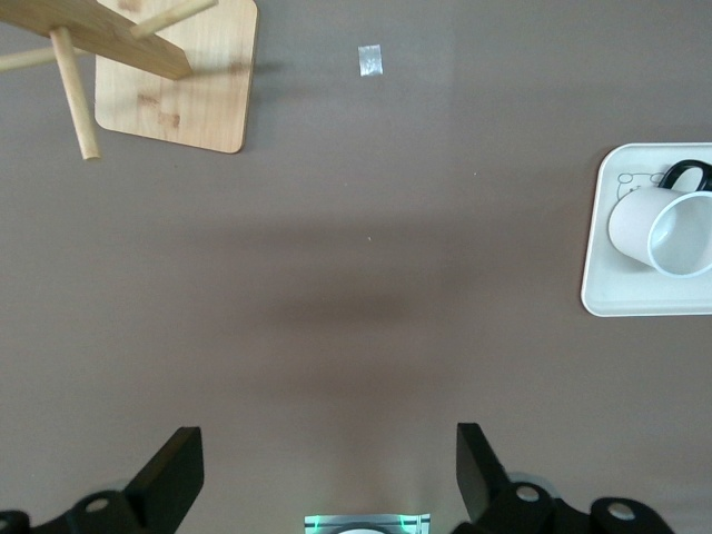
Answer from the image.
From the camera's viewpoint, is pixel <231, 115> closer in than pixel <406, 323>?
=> Yep.
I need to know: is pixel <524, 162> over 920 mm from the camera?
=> Nope.
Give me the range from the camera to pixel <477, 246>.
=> 535 mm.
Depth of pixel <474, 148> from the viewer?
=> 500 mm.
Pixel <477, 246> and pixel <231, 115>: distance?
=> 326 mm.
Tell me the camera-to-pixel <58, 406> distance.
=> 578 mm.
